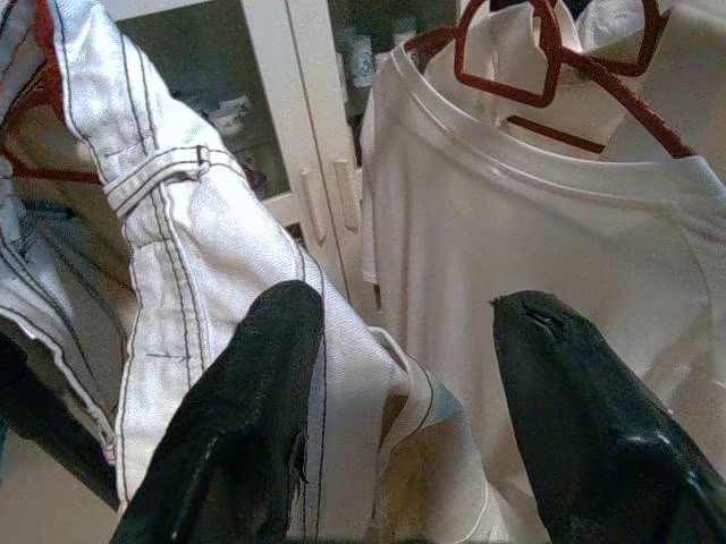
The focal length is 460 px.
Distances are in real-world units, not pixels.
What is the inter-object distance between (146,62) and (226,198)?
2.45 inches

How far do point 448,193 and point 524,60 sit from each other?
103mm

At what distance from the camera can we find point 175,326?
0.134 metres

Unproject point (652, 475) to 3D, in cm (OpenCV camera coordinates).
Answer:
(3.6, 2.6, 5.8)

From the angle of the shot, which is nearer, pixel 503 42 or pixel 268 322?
pixel 268 322

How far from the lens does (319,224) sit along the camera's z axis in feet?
2.810

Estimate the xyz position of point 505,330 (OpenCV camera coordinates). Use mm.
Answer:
(29, 12, 96)

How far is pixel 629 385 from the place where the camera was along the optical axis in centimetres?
6.5

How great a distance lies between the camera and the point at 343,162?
0.803 m

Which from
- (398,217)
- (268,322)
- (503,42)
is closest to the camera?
(268,322)

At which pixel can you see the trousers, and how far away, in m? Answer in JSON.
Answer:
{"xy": [192, 226], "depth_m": 0.134}

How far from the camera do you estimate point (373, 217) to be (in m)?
0.436

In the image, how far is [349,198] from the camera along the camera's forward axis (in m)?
0.849

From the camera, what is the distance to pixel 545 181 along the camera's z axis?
29.7cm

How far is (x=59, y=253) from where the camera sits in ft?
0.746

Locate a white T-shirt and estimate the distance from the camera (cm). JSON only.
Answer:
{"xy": [545, 226], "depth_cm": 30.7}

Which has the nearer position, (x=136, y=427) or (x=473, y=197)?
(x=136, y=427)

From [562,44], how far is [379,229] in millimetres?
222

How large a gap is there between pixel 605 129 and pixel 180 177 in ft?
0.858
